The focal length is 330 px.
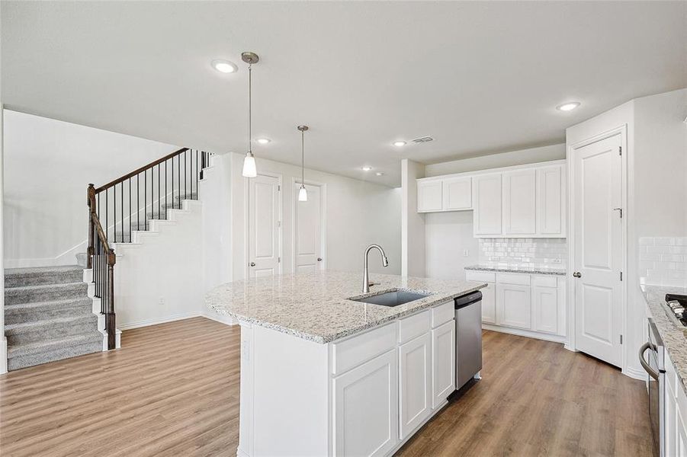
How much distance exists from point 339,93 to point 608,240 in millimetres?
3018

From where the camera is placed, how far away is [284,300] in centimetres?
221

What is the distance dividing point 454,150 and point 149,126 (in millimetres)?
4009

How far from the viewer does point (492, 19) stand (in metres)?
1.90

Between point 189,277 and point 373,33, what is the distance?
4.80m

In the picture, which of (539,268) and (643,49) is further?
(539,268)

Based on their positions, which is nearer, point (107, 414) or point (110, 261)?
point (107, 414)

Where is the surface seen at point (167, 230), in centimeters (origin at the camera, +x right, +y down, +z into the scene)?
(-279, 3, 521)

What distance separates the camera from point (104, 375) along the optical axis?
317 centimetres

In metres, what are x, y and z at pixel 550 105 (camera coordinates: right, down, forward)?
(2.00, -1.19, 3.18)

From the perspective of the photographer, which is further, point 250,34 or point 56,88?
point 56,88

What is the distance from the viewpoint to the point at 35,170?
4836 millimetres

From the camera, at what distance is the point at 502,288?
448 centimetres

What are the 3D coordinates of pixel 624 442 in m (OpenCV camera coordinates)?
(1.80, 1.37, 2.11)

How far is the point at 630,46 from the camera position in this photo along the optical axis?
85.8 inches

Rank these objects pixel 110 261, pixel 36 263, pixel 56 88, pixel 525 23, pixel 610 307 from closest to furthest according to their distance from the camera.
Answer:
pixel 525 23
pixel 56 88
pixel 610 307
pixel 110 261
pixel 36 263

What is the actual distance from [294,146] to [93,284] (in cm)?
321

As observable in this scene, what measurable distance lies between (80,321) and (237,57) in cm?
367

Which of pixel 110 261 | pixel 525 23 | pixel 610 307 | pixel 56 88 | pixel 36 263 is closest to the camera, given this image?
pixel 525 23

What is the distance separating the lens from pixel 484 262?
5.10 meters

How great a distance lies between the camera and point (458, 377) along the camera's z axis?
104 inches

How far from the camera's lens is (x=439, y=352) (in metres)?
2.41

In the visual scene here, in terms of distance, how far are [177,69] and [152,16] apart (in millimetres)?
627
